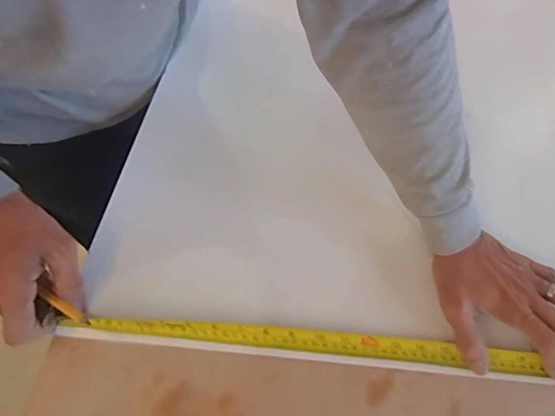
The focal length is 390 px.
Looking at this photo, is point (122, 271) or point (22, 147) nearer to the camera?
point (122, 271)

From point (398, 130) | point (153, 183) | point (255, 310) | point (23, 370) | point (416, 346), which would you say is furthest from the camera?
point (23, 370)

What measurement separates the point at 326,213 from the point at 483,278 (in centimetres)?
19.7

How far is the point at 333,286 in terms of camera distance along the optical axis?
1.412 ft

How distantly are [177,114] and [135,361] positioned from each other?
12.22 inches

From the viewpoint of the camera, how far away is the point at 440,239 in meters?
0.376

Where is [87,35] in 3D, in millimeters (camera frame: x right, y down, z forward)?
(-136, -128, 308)

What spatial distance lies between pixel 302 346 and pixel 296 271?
3.42 inches

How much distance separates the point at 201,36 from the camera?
57.1cm

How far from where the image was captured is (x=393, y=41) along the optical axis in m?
0.284

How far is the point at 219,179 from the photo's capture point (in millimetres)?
521

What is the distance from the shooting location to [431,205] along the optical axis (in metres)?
0.356

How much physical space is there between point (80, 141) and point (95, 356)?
1.020 feet

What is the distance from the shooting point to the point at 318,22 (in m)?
0.298

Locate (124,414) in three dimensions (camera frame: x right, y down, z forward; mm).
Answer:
(-132, 185, 382)

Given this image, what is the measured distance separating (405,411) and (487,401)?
0.266 feet

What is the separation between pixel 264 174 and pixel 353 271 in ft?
0.589

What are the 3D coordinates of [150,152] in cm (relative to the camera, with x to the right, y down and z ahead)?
(-15.5, -7.1, 52.4)

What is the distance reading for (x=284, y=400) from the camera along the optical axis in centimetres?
37.3

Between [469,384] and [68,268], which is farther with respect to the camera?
[68,268]

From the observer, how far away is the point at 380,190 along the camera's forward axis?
469 mm

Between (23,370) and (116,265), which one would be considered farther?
(23,370)

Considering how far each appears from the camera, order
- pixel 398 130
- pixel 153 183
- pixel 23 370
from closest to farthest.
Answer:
pixel 398 130 < pixel 153 183 < pixel 23 370
